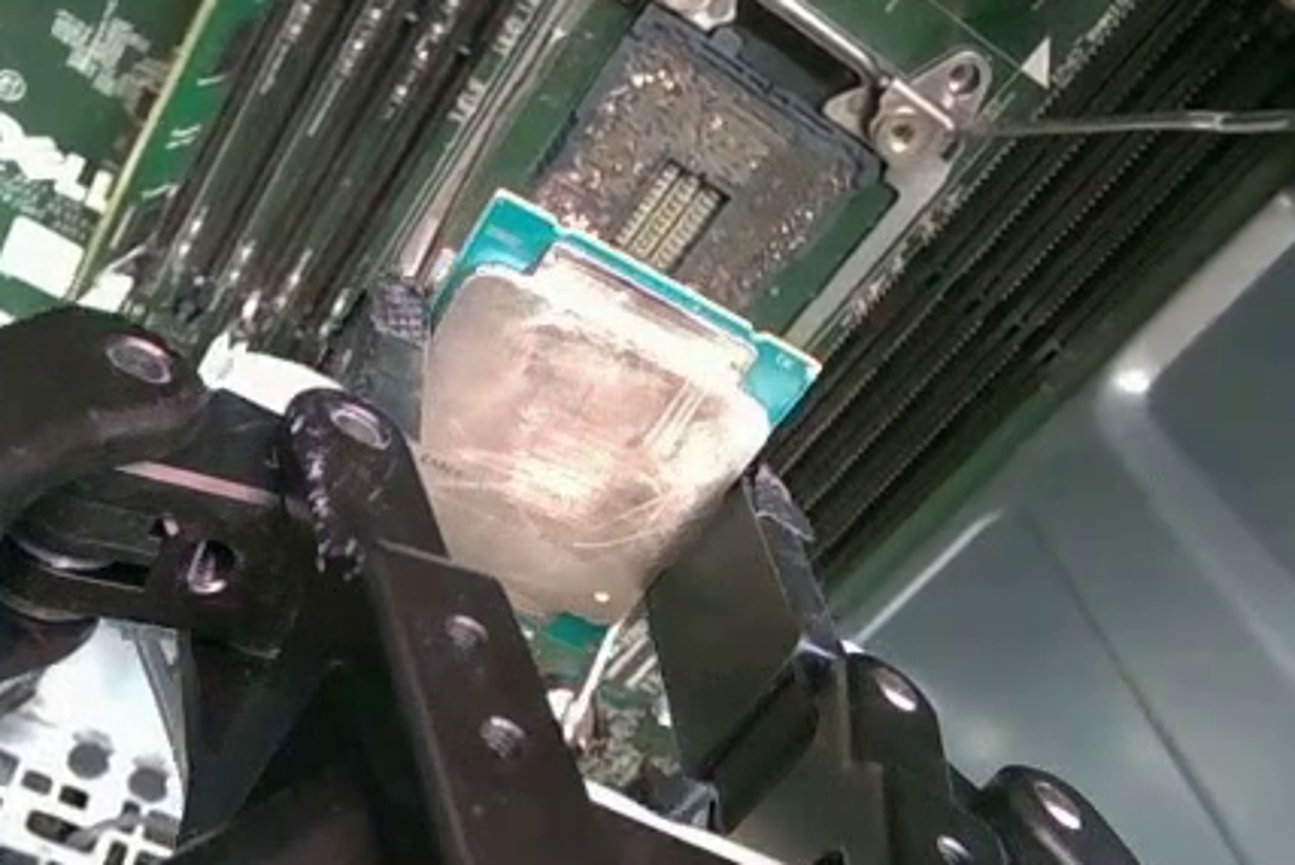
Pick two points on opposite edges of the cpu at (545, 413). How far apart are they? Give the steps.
Actual size ≈ 4.0 cm
Edges: (426, 345), (704, 506)
Size in the image = √((704 − 426)² + (506 − 345)²) = 321 px
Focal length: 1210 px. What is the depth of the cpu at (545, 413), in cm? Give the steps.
Distance from the camera = focal length × actual size / size in the image = 1210 × 4.0 / 321 = 15.1 cm
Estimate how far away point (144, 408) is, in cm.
9.9
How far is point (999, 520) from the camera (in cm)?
24.4
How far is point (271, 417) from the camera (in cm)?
11.8
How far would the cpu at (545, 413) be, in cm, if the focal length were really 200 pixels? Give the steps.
Distance from the camera = focal length × actual size / size in the image = 200 × 4.0 / 321 = 2.5 cm
